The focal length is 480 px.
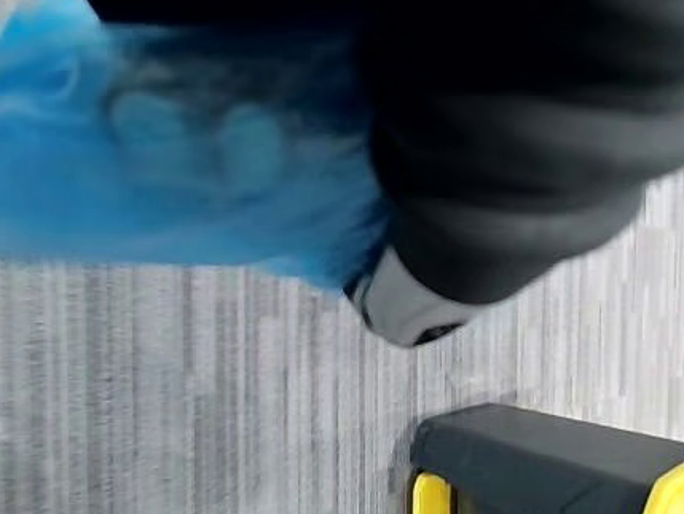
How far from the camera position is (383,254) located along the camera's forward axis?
3.85 inches

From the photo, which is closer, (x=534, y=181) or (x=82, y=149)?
(x=534, y=181)

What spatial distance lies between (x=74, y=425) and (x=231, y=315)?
0.23m

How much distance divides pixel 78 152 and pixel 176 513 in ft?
2.11

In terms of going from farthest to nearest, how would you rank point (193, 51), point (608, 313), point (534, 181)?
point (608, 313) > point (193, 51) > point (534, 181)

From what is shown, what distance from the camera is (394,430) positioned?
0.82 m

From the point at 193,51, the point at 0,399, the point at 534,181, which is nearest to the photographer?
the point at 534,181

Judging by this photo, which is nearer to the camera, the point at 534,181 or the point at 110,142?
the point at 534,181

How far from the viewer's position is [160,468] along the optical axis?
591 mm

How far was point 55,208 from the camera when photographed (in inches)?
3.89

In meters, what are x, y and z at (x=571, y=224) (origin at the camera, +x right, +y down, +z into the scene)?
(0.031, -0.004, 0.066)

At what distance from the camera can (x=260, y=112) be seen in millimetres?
87

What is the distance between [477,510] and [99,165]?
0.81m

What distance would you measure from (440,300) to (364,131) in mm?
33

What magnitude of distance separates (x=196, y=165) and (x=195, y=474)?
0.63m

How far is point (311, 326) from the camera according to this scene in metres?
0.72

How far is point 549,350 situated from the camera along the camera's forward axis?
1.14m

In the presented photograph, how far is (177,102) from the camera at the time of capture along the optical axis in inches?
3.43

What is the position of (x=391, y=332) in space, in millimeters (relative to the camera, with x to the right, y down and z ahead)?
(11, 17, 106)

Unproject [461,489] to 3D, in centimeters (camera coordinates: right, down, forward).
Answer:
(19.3, 37.3, 75.9)

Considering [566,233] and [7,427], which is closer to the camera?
[566,233]

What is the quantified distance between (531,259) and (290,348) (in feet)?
2.14

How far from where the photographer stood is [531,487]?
645 mm
